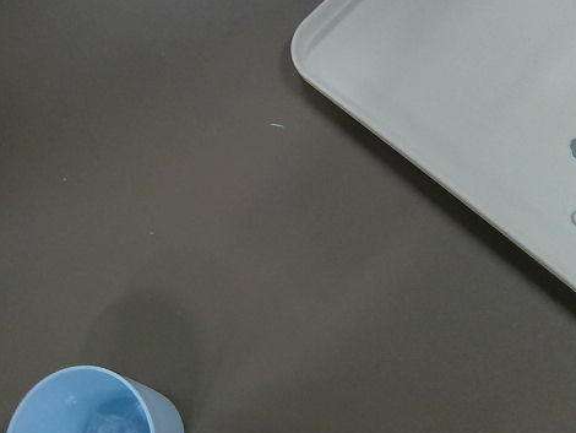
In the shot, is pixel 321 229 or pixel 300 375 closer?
pixel 300 375

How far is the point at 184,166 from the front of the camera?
39.7cm

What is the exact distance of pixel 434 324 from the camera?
344 millimetres

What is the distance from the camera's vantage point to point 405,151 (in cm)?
37.0

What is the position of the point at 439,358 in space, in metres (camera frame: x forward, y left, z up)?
(0.339, -0.088, -0.082)

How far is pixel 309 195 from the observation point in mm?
378

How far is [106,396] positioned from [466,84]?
305 millimetres

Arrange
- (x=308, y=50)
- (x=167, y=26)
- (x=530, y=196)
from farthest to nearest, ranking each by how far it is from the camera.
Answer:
(x=167, y=26) > (x=308, y=50) > (x=530, y=196)

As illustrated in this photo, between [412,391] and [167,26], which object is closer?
[412,391]

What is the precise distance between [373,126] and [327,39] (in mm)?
81

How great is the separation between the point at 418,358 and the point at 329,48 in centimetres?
22.0

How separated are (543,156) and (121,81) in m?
0.30

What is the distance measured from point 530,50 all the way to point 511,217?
0.12m

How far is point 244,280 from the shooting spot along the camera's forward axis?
0.37 m

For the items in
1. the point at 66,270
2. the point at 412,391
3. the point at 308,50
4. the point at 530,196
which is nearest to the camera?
the point at 412,391

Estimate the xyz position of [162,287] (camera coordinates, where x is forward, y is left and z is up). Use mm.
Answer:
(372, 83, -47)

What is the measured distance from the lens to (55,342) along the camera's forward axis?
36.9 cm

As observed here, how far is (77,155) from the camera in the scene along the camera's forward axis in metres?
0.41

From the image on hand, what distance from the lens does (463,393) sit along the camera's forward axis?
0.33m

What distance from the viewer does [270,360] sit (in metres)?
0.35

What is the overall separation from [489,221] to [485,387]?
0.10 metres

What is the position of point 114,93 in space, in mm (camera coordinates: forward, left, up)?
(422, 132, 93)

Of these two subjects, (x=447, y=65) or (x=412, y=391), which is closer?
(x=412, y=391)
